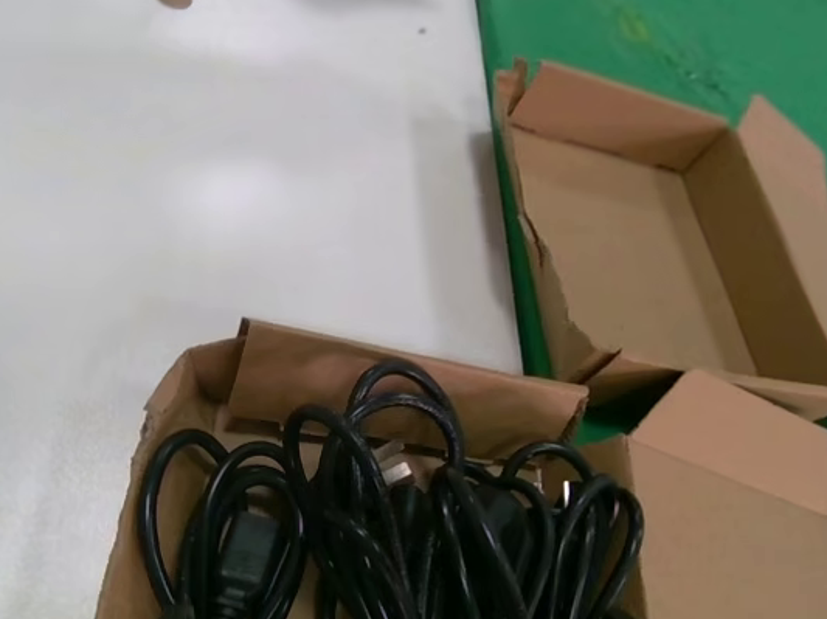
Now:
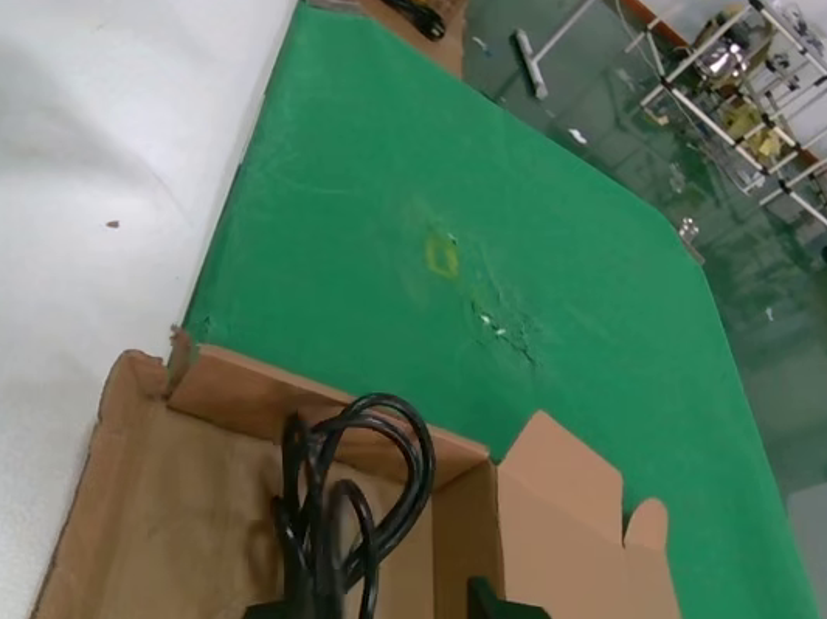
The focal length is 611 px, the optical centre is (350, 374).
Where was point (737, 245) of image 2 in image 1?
out of view
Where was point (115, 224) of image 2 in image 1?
[424, 30]
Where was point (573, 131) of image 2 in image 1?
out of view
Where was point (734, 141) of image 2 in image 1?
out of view
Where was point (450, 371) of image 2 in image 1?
hidden
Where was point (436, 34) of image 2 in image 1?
out of view
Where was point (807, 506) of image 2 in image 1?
out of view
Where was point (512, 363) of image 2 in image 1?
[710, 95]
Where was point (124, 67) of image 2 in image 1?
out of view
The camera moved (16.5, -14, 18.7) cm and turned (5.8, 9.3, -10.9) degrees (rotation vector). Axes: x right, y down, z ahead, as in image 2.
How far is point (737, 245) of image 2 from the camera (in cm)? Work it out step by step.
In image 1: out of view, so can't triangulate
Estimated depth ≈ 336.9 cm
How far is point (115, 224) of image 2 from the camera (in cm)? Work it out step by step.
In image 1: (424, 30)
Lens distortion: small
Corrected for the turn = (424, 30) rotated by (-5.8, -9.3, 10.9) degrees = (378, 121)
Parallax in x = 378 - 115 = 263 px
Pixels from centre = 378 - 350 = 28 px
Depth = (focal length · move right - pixels from centre · move ahead) / parallax = (611 · 16.5 - 28 · 18.7) / 263 = (10081.5 - 523.6) / 263 = 9557.9 / 263 = 36.3 cm
